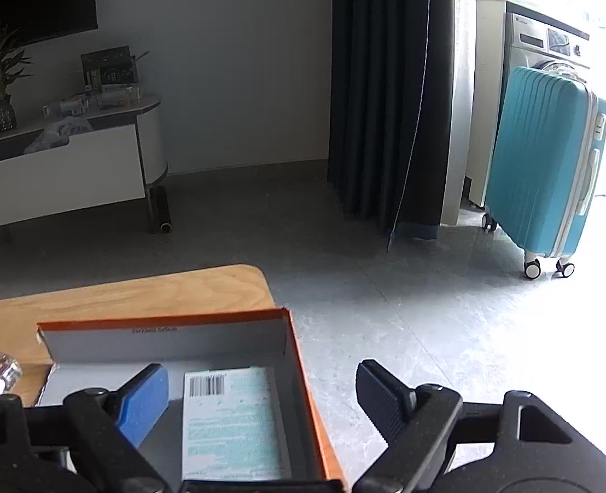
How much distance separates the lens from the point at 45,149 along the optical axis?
98.0 cm

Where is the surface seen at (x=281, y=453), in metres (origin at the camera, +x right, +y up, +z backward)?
(-0.011, -0.129, -0.233)

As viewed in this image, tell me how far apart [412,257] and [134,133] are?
0.902m

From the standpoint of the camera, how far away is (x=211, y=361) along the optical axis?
1.106 feet

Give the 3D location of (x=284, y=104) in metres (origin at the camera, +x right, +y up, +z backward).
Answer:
(-0.067, 0.563, -1.561)

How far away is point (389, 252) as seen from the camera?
1264 millimetres

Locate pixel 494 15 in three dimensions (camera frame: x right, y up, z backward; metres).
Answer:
(0.718, 0.848, -1.213)

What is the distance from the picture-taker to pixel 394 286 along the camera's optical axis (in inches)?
43.53

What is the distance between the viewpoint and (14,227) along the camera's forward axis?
1365 millimetres

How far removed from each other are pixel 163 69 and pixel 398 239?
1037 millimetres

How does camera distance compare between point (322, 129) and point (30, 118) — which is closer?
point (30, 118)

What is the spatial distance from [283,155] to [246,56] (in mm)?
443

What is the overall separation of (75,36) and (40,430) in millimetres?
1568

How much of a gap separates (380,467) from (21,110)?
5.486ft

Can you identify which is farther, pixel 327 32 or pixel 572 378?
pixel 327 32

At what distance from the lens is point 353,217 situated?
145.5 cm

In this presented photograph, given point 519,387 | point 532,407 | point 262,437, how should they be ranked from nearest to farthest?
point 532,407
point 262,437
point 519,387

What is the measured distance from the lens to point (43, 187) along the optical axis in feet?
3.363

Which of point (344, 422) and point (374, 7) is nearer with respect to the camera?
point (344, 422)

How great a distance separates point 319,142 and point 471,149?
2.069 ft

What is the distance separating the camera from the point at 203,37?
4.409 ft

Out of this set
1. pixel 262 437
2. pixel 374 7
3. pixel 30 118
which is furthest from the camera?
pixel 30 118

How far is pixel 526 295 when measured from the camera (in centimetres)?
108.8
